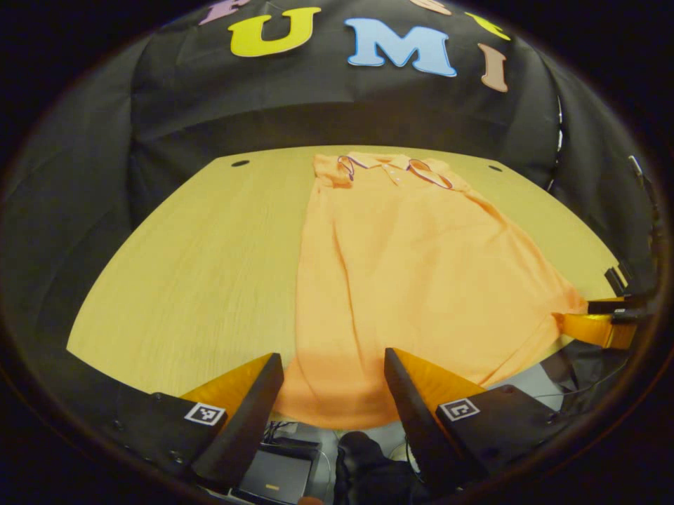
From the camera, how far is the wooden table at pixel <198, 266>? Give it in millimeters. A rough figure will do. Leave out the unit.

239

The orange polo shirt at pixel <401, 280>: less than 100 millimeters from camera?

No.

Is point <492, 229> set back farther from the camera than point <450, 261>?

Yes.

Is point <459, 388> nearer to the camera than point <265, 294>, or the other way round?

point <459, 388>

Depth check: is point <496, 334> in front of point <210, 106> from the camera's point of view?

Yes.

